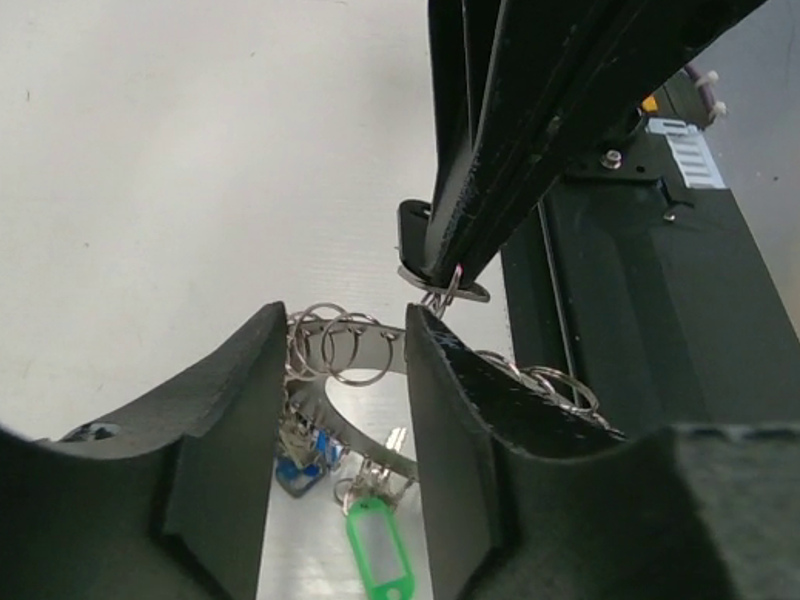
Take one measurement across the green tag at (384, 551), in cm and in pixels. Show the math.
Physical size ≈ 2.3 cm
Edges: (356, 561), (403, 546)
Size in the image = √((403 - 356)² + (561 - 546)²) = 49 px
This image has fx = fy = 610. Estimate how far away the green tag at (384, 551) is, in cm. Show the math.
Depth = focal length × physical size / size in the image = 610 × 2.3 / 49 = 28.6 cm
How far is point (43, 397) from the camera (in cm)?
31.6
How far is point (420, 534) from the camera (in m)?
0.285
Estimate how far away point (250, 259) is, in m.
0.373
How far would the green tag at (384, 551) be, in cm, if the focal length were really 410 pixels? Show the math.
Depth = focal length × physical size / size in the image = 410 × 2.3 / 49 = 19.2 cm
